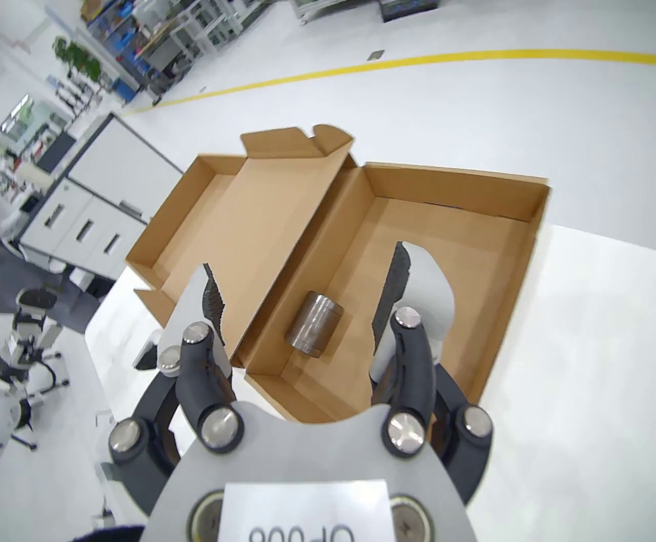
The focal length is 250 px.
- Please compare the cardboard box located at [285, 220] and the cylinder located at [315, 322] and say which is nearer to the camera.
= cylinder
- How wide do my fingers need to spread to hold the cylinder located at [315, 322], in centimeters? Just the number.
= 5.0
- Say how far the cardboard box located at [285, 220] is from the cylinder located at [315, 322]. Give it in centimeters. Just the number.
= 14.4
